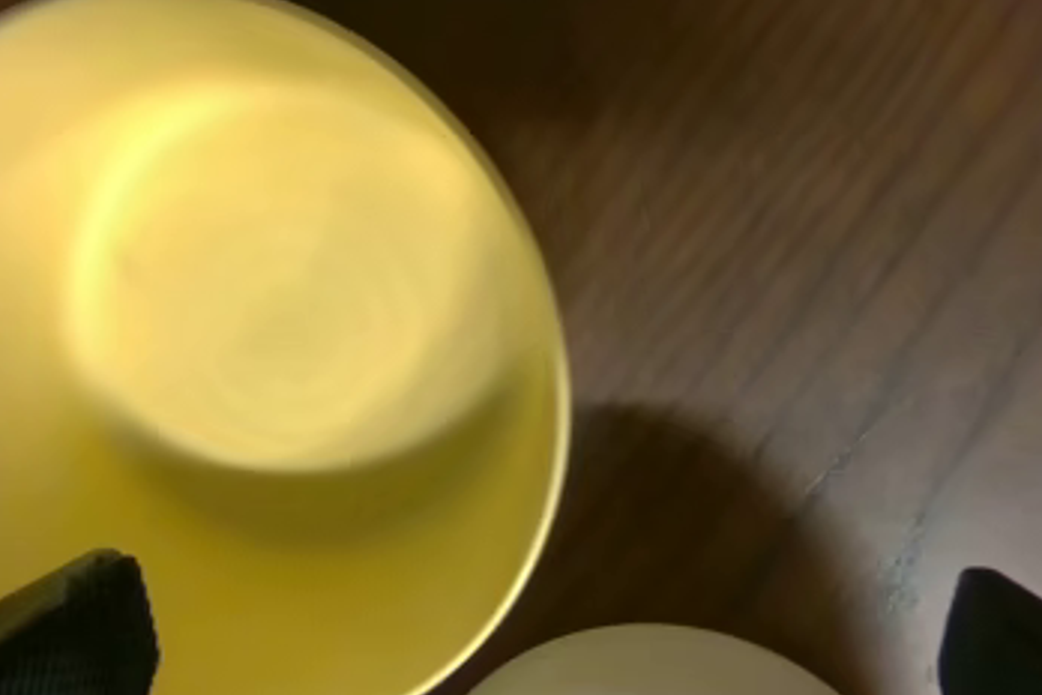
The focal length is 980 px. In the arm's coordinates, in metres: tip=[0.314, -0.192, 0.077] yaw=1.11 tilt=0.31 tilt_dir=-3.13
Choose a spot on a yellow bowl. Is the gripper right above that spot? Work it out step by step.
Yellow bowl: at (199, 360)
Going straight down, the gripper lands at: (602, 401)
Error right in the image: about -0.080 m
Error up in the image: about 0.004 m
Image right, in the arm's axes = (cos(yaw), sin(yaw)) = (cos(1.11), sin(1.11)) = (0.445, 0.896)
Image up, in the arm's axes = (-sin(yaw), cos(yaw)) = (-0.896, 0.445)
Move = error right * image right + error up * image up = -0.080 * (0.445, 0.896) + 0.004 * (-0.896, 0.445) = (-0.039, -0.070) m
Goal = tip + move = (0.314, -0.192) + (-0.039, -0.070) = (0.275, -0.262) m
Distance to move = sqrt((-0.039)^2 + (-0.070)^2) = 0.080 m
Lined up (within 0.02 m)? 0.080 >= 0.02, so no
